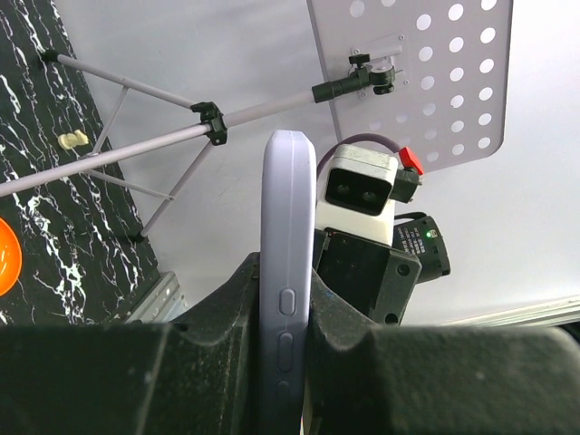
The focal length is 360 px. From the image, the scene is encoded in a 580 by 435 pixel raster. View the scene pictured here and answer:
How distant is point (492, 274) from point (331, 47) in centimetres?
60.6

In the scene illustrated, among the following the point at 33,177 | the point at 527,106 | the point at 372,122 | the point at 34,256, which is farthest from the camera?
the point at 527,106

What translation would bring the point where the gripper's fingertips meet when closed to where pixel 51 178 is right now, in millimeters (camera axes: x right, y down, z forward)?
(-266, -67, 255)

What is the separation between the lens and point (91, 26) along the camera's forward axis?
2.212ft

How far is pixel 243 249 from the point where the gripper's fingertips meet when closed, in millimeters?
657

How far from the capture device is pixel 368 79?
49.0cm

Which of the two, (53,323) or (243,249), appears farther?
(243,249)

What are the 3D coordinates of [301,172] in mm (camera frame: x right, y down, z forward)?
(4, -11, 85)

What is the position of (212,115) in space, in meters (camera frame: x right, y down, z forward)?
(-0.101, -0.150, 0.507)

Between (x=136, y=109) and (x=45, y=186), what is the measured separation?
0.278m

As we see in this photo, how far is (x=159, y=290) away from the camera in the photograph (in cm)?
76.3

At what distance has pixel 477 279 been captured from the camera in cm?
78.9

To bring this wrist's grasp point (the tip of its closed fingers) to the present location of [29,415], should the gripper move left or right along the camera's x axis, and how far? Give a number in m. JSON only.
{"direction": "left", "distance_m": 0.019}

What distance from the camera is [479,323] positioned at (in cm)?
80.8

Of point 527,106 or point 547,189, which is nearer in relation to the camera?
point 527,106

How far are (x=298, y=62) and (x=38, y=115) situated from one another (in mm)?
444

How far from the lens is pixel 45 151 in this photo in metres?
0.530

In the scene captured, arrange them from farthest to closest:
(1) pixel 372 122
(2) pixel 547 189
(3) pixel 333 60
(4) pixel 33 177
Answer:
(2) pixel 547 189 > (1) pixel 372 122 > (3) pixel 333 60 > (4) pixel 33 177

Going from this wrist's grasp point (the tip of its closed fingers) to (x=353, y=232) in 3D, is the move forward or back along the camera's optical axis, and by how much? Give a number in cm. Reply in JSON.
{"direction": "forward", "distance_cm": 10.3}

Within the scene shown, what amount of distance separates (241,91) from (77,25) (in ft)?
1.112

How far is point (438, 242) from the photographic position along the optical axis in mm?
307

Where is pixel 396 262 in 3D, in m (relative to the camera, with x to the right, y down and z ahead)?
(0.072, 0.027, 0.226)

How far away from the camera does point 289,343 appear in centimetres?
8.8

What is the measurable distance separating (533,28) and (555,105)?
0.145 metres

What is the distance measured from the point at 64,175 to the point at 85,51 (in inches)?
16.29

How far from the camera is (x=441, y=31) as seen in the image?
0.495 metres

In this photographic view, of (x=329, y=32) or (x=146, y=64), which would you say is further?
(x=146, y=64)
